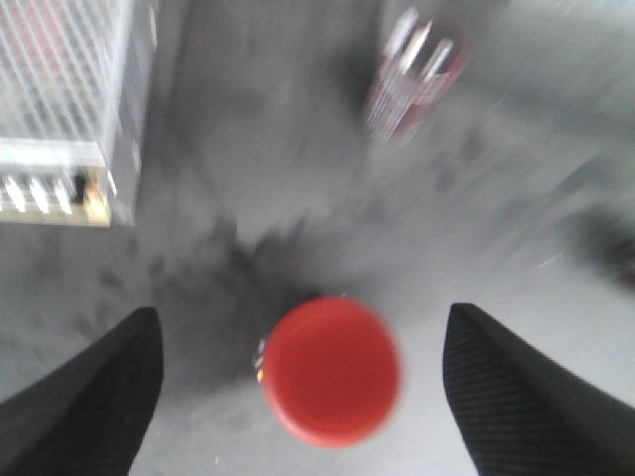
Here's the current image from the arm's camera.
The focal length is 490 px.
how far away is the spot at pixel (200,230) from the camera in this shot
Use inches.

~8.8 inches.

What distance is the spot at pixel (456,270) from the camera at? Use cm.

~22.5 centimeters.

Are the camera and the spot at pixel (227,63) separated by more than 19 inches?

No.

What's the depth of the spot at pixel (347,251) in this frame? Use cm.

~22.4 centimeters.

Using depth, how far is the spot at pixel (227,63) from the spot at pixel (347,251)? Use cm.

~10.8 centimeters.

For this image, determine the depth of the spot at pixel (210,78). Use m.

~0.238 meters.

